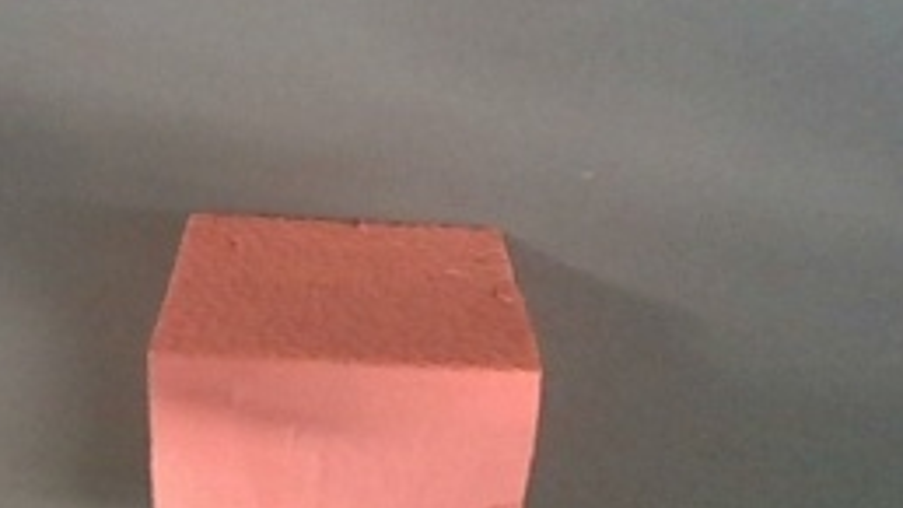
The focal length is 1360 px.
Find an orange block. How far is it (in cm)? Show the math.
Position in the image: (337, 460)
Opposite edges: (152, 452), (530, 475)
Apparent size = sqrt((530 - 152)^2 + (475 - 452)^2) = 379 px
Real size: about 5.8 cm
Depth = focal length * real size / apparent size = 1360 * 5.8 / 379 = 20.8 cm
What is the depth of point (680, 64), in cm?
24.6
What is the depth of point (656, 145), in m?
0.25
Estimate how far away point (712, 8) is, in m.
0.24
